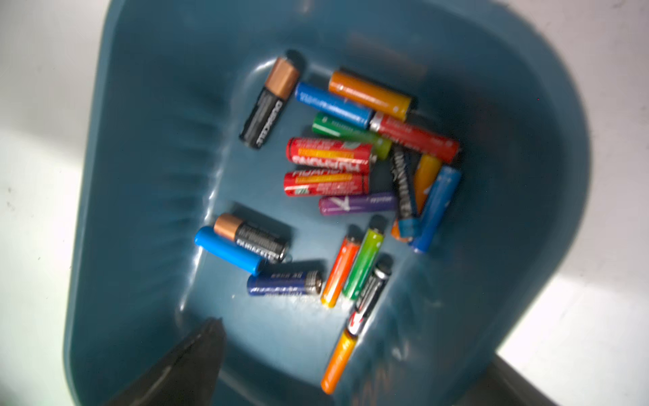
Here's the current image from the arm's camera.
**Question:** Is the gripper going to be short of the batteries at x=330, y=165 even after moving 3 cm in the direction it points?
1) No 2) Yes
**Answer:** 2

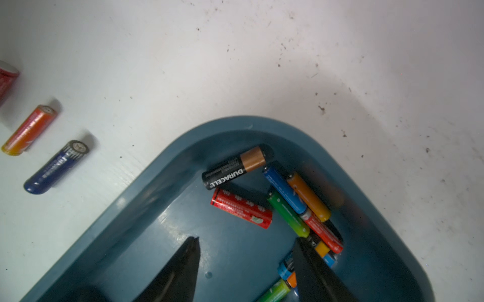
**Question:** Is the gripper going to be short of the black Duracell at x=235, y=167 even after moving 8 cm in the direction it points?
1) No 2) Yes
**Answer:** 1

